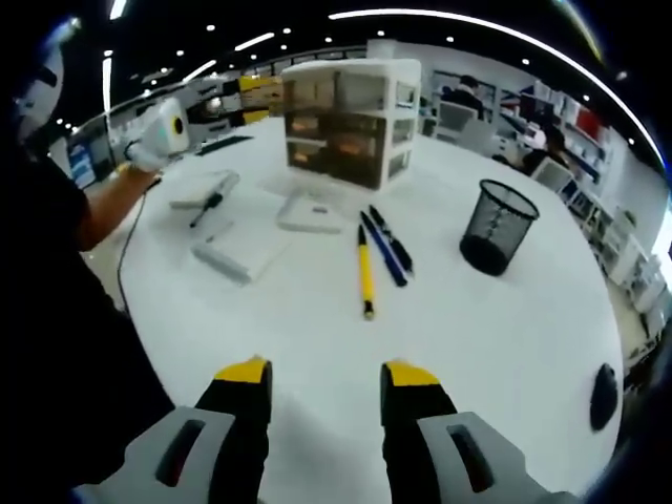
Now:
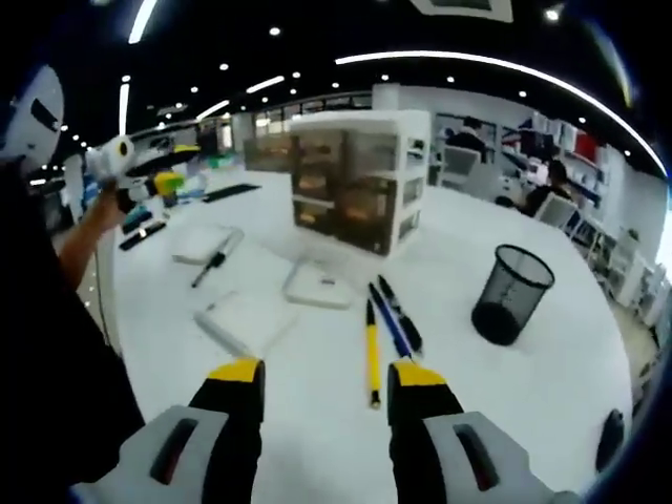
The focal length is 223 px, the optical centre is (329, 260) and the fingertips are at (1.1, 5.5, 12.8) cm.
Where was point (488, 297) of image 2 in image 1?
[475, 228]
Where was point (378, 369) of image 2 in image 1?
[370, 281]
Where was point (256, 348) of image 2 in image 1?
[253, 269]
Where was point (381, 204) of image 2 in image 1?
[371, 140]
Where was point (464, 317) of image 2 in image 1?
[452, 246]
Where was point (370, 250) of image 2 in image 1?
[361, 184]
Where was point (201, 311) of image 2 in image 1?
[199, 243]
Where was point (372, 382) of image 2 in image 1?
[364, 293]
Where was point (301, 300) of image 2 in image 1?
[295, 227]
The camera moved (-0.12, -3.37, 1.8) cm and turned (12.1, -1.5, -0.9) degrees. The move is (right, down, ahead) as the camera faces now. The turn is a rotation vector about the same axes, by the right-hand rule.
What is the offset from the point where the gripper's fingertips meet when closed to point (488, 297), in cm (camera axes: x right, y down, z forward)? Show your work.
Same point in image 1: (475, 228)
Lens distortion: too large to triangulate
Depth ~ 21.1 cm
Right of the camera ~ 18.7 cm
Down from the camera ~ 4.4 cm
From the fingertips = (right, down, depth) - fingertips = (18.7, 4.4, 21.1) - (1.1, 5.5, 12.8) = (17.6, -1.1, 8.3) cm
Between the fingers? no
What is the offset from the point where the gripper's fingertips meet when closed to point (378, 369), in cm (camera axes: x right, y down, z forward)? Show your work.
Same point in image 1: (370, 281)
Lens distortion: too large to triangulate
Depth ~ 18.9 cm
Right of the camera ~ 4.6 cm
Down from the camera ~ 10.3 cm
From the fingertips = (right, down, depth) - fingertips = (4.6, 10.3, 18.9) - (1.1, 5.5, 12.8) = (3.5, 4.8, 6.1) cm
Between the fingers? no
